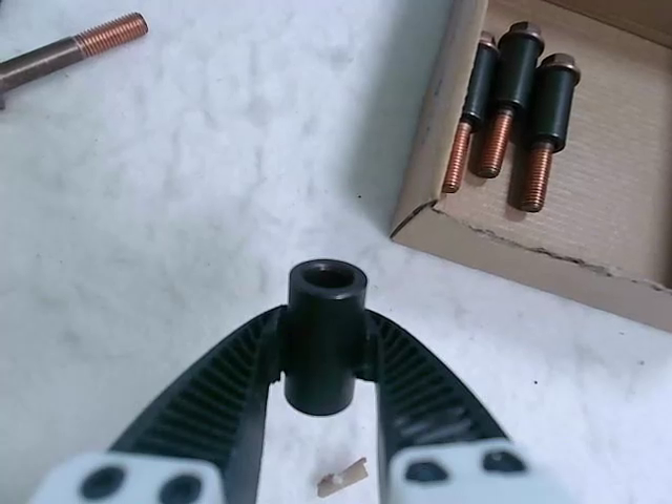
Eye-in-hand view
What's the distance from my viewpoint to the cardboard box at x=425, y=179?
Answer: About 6.5in
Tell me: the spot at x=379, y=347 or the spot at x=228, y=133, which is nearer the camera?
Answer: The spot at x=379, y=347
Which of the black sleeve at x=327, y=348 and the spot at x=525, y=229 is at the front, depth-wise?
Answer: The black sleeve at x=327, y=348
